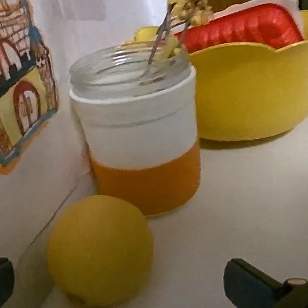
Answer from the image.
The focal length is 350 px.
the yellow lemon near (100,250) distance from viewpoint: 15 cm
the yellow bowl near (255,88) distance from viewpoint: 25 cm
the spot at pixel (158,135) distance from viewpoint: 21 cm
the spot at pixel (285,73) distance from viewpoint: 25 cm
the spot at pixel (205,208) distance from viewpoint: 24 cm
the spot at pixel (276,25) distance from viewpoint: 26 cm
